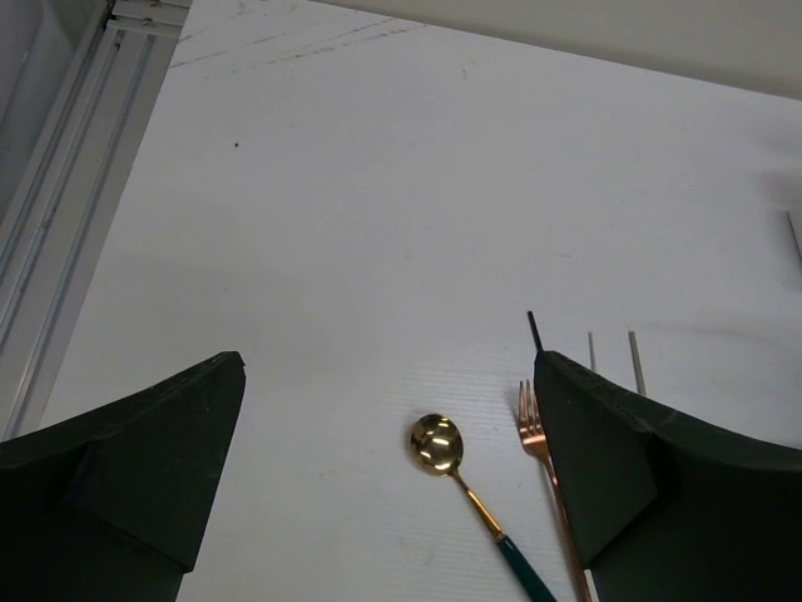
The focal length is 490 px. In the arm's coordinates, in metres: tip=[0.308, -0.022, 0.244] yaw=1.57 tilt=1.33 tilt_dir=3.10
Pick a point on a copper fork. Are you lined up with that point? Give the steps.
Copper fork: at (530, 427)
Where the gripper would land if lowered vertically: (346, 462)
Offset right in the image ≈ 0.144 m
Offset up in the image ≈ 0.029 m
Image right, in the arm's axes = (cos(yaw), sin(yaw)) = (cos(1.57), sin(1.57)) = (0.001, 1.000)
Image up, in the arm's axes = (-sin(yaw), cos(yaw)) = (-1.000, 0.001)
Move = offset right × image right + offset up × image up = 0.144 × (0.001, 1.000) + 0.029 × (-1.000, 0.001) = (-0.029, 0.144) m
Goal = tip + move = (0.308, -0.022) + (-0.029, 0.144) = (0.279, 0.122) m
Distance to move = √((-0.029)² + 0.144²) = 0.147 m
Lined up (within 0.02 m)? 0.147 ≥ 0.02, so no
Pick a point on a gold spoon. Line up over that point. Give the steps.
Gold spoon: at (435, 439)
Where the gripper would land if lowered vertically: (346, 462)
Offset right in the image ≈ 0.062 m
Offset up in the image ≈ 0.014 m
Image right, in the arm's axes = (cos(yaw), sin(yaw)) = (cos(1.57), sin(1.57)) = (0.001, 1.000)
Image up, in the arm's axes = (-sin(yaw), cos(yaw)) = (-1.000, 0.001)
Move = offset right × image right + offset up × image up = 0.062 × (0.001, 1.000) + 0.014 × (-1.000, 0.001) = (-0.014, 0.062) m
Goal = tip + move = (0.308, -0.022) + (-0.014, 0.062) = (0.294, 0.040) m
Distance to move = √((-0.014)² + 0.062²) = 0.064 m
Lined up already (within 0.02 m)? 0.064 ≥ 0.02, so no
